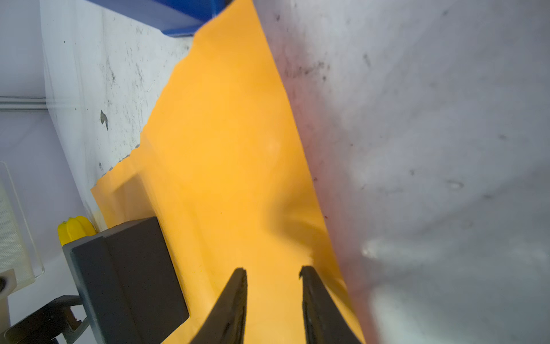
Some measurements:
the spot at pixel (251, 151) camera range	0.105 m
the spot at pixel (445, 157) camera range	0.063 m
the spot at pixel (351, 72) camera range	0.074 m
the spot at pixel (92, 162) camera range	0.394 m
